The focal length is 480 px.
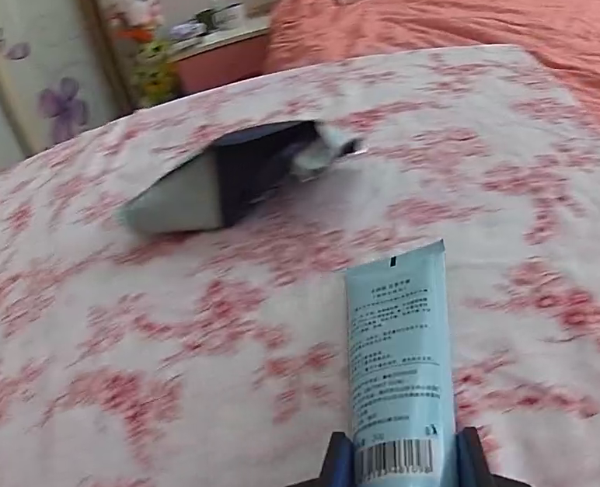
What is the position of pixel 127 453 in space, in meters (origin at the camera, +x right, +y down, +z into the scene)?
(-0.061, 0.067, 0.143)

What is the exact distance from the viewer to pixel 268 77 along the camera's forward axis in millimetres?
380

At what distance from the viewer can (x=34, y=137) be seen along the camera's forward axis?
1525 millimetres

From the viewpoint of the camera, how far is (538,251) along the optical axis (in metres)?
0.164

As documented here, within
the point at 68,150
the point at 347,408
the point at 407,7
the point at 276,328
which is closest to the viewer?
the point at 347,408

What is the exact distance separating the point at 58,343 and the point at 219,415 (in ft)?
0.332

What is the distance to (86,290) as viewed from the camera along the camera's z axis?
0.220 meters

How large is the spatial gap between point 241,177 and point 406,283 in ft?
0.319

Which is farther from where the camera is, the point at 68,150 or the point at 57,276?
the point at 68,150

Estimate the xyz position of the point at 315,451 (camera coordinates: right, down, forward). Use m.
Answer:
(0.003, 0.059, 0.127)

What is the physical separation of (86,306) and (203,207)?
0.072 metres

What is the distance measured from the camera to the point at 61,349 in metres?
0.193

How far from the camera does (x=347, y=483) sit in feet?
0.320

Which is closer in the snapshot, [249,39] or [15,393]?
[15,393]

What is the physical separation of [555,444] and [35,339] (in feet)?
0.735

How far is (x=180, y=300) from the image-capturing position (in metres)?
0.194

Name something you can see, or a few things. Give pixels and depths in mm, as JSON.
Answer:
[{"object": "pale blue tube", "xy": [400, 385], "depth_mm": 116}, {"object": "floral sheet", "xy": [175, 369], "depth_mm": 166}]

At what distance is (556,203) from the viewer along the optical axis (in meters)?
0.183
